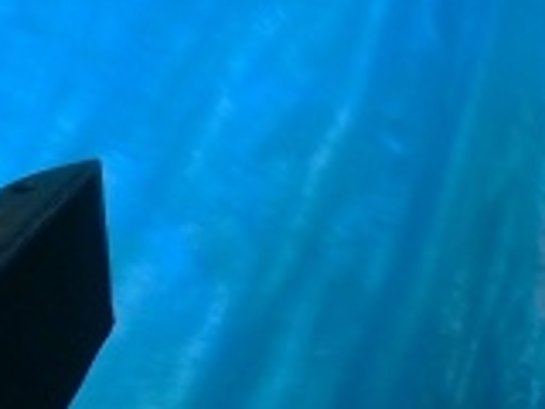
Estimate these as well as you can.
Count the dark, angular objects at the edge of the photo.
Just one
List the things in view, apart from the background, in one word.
gripper
Please identify which of the surface at column 86, row 22 and the spot @ column 321, row 103 is nearest the camera. Reply in plain English.
The nearer one is the spot @ column 321, row 103.
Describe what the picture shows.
A dark, angular gripper part juts in from the left in front of a blurry, streaky blue surface that turns teal toward the right.
Determine the distance from the surface at column 495, row 322 to the spot @ column 321, row 103. Reply in plain English.
About 5.6 cm, straight-line.
